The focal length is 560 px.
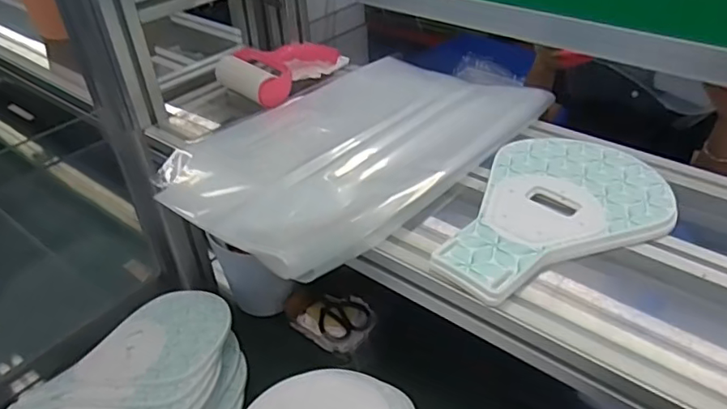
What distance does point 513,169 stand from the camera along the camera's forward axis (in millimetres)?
562

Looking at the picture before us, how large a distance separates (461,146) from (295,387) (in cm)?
31.4

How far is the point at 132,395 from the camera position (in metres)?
0.674

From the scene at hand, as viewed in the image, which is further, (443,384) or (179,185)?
(443,384)

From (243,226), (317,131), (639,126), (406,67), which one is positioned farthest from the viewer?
(639,126)

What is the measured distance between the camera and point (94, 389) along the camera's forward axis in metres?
0.686

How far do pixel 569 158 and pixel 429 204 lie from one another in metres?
0.161

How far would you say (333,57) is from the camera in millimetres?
820

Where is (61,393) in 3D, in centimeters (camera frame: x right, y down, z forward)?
(-36.8, 23.0, 68.0)

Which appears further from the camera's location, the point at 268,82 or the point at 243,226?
the point at 268,82

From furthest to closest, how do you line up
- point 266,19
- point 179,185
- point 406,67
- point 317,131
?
1. point 266,19
2. point 406,67
3. point 317,131
4. point 179,185

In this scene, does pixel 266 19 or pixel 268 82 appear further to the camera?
pixel 266 19

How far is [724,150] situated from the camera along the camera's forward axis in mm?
857

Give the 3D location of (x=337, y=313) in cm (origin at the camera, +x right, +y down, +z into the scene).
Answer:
(-3.8, 16.1, 81.4)

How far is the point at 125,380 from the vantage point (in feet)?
2.274

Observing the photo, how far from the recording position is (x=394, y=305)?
81.1cm

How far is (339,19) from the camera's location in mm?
1026

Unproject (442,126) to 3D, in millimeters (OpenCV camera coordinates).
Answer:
(92, -90, 645)

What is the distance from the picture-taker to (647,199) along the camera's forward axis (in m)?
0.512

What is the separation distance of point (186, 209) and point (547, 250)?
1.161 feet

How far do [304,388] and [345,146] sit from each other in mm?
266

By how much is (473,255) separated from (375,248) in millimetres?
90

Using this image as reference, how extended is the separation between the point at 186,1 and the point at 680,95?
2.369 feet
